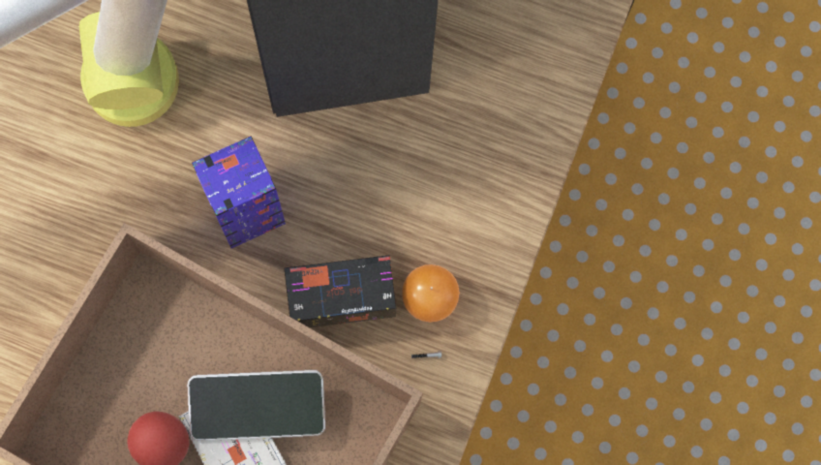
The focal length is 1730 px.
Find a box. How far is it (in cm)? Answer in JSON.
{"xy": [341, 292], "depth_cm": 205.3}
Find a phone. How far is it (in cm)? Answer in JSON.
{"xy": [257, 405], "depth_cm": 204.9}
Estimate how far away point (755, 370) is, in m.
2.77
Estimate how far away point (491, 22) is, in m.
2.19
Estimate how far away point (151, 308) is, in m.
2.11
